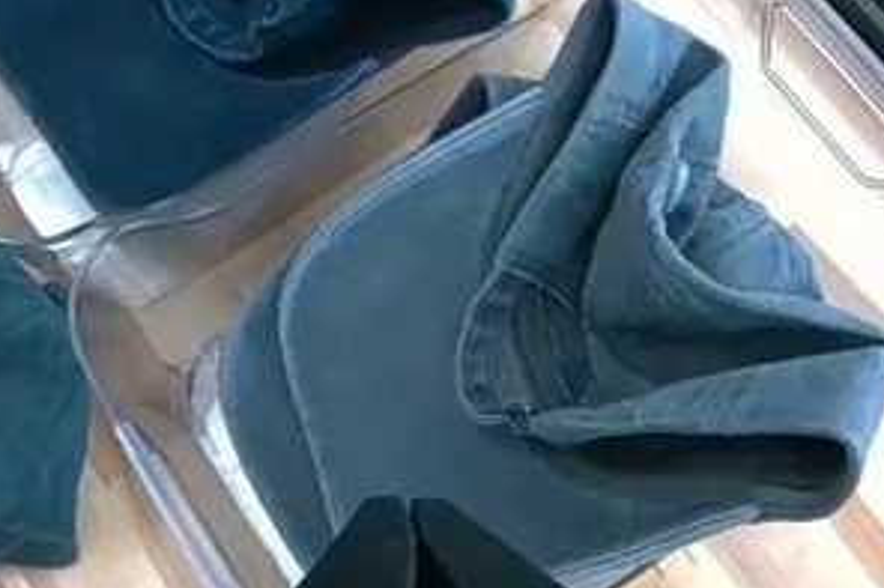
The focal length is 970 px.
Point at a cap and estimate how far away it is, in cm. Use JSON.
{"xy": [353, 422], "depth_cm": 35.8}
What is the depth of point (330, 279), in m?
0.354
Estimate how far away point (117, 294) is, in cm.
40.4
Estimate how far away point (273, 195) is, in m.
0.412
